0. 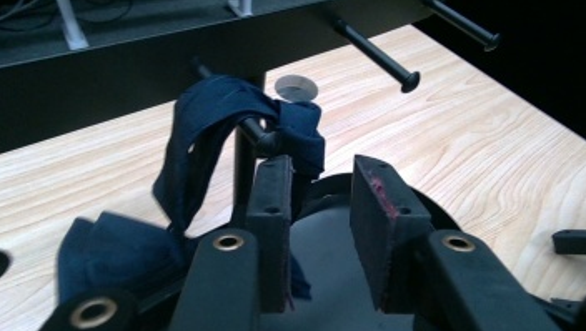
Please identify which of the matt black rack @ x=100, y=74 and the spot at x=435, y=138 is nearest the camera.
That would be the matt black rack @ x=100, y=74.
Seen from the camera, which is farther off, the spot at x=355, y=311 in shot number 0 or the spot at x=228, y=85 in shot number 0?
The spot at x=355, y=311 in shot number 0 is the more distant one.
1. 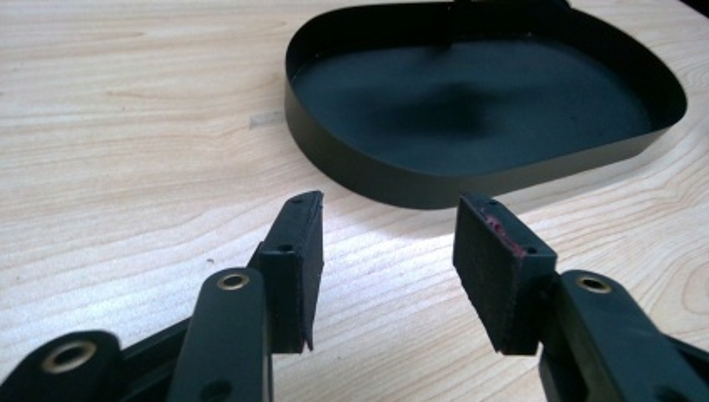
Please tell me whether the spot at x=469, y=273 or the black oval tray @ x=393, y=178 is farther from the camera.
The black oval tray @ x=393, y=178, I'd say.
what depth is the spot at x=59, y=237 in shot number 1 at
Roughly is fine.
Estimated at 0.15 meters.
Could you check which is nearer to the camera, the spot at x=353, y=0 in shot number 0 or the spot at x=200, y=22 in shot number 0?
the spot at x=353, y=0 in shot number 0
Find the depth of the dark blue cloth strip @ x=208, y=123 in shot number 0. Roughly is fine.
0.08 meters, roughly.
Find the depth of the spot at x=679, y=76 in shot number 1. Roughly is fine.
That's 0.34 meters.
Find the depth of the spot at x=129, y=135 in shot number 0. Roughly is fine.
The spot at x=129, y=135 in shot number 0 sits about 0.33 meters away.
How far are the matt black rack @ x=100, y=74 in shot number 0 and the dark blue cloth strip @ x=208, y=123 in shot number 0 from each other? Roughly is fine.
Approximately 0.04 meters.
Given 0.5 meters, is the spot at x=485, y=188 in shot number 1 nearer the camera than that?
Yep.
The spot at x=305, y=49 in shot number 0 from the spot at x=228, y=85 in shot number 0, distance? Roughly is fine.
Roughly 0.07 meters.
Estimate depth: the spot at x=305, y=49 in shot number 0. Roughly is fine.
Close to 0.14 meters.
